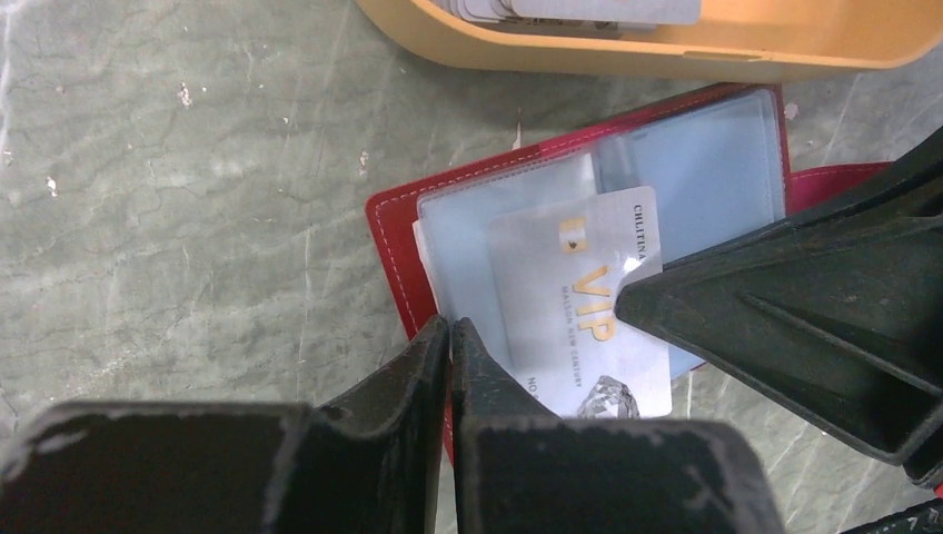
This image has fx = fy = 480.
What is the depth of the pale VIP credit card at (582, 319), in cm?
16.8
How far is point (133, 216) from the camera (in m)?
0.12
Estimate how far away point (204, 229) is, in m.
0.13
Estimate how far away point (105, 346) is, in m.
0.13
